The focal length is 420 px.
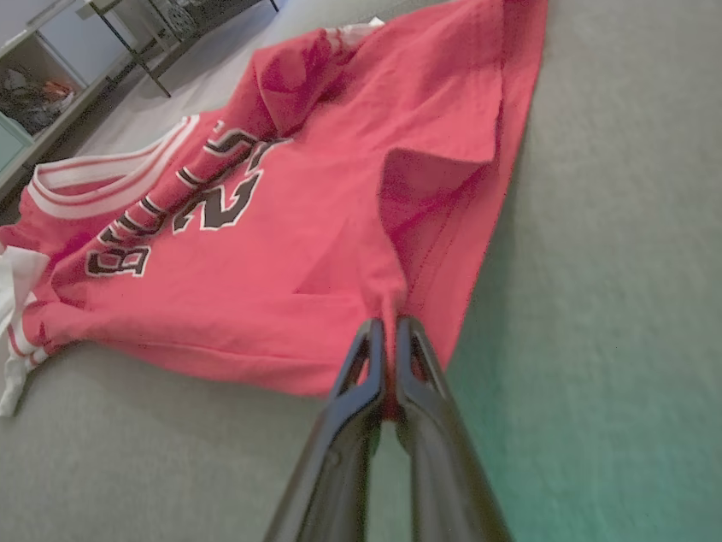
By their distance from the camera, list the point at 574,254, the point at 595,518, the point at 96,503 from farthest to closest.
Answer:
the point at 96,503 > the point at 574,254 > the point at 595,518

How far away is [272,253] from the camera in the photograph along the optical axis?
192 millimetres

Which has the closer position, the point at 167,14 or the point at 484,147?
the point at 484,147

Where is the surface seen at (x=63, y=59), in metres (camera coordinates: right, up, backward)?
(-1.417, 1.010, -2.028)

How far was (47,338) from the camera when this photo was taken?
0.253 metres

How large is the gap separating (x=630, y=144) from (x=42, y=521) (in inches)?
12.37

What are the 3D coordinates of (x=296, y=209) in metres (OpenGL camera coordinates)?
(-0.029, 0.029, -0.202)

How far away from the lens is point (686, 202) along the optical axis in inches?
5.32

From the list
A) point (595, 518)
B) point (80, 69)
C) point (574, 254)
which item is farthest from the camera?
point (80, 69)

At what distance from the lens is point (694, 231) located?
12.9cm

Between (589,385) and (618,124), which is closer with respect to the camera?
(589,385)

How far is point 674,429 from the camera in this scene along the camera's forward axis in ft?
0.354

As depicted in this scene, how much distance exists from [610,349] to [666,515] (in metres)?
0.044

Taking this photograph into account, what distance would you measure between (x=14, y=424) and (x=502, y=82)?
33.2cm

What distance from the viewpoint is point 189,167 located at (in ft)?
0.920

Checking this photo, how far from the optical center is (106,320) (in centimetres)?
21.1

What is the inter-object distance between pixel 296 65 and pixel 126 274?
0.541 feet

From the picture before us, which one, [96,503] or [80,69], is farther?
[80,69]

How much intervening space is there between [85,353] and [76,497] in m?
0.080

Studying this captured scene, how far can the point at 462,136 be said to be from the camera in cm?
18.3

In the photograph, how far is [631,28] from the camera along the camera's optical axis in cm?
19.8

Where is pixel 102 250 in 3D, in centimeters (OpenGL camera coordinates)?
(-17.0, 1.3, -28.7)

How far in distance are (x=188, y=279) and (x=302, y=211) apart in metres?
0.071
